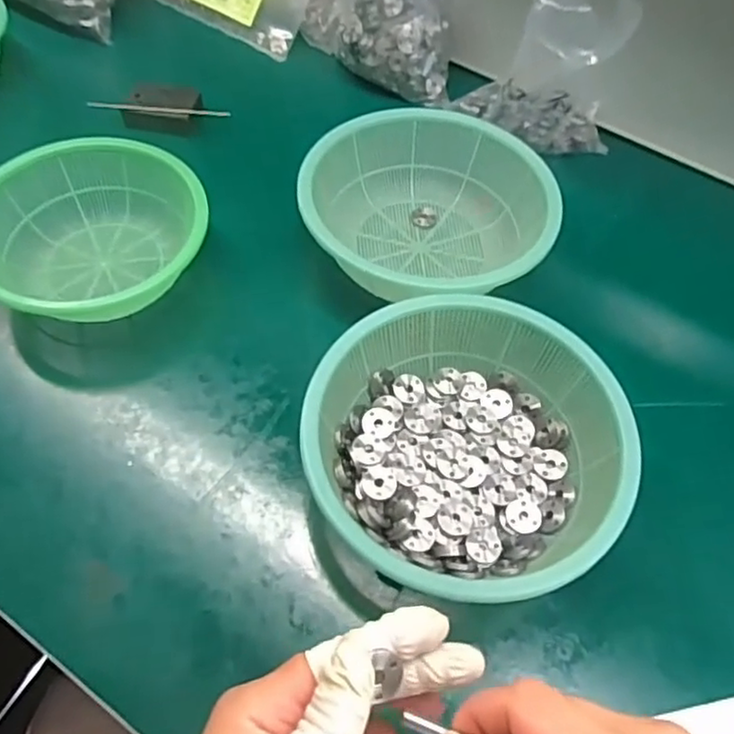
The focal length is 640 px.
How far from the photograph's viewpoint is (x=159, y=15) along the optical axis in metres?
0.679

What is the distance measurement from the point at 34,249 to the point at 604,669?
48.6cm

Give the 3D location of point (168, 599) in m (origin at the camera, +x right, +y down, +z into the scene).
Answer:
(-0.114, 0.133, 0.369)

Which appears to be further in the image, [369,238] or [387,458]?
[369,238]

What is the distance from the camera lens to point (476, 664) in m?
0.259

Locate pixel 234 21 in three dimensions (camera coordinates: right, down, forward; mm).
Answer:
(-137, -357, 666)

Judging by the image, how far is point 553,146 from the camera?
59.0cm

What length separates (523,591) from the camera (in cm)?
32.9

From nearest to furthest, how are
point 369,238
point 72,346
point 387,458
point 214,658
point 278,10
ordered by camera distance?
1. point 214,658
2. point 387,458
3. point 72,346
4. point 369,238
5. point 278,10

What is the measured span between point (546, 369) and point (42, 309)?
329 mm

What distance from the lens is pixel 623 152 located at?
0.609 m

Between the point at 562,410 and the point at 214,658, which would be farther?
the point at 562,410

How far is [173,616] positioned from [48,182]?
1.114 feet

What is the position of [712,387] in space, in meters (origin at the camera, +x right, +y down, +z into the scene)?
(0.255, 0.015, 0.476)

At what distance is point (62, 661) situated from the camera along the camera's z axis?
34.2 cm

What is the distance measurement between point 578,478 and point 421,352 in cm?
13.0

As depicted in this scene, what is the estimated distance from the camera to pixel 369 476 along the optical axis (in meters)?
0.391

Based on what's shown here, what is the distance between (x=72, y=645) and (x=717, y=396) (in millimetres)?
445

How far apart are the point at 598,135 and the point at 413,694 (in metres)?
0.523

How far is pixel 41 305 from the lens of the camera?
0.417 metres

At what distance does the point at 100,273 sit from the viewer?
49.1cm

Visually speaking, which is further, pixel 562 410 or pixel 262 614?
pixel 562 410

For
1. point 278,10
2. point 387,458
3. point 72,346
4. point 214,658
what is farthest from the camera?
point 278,10
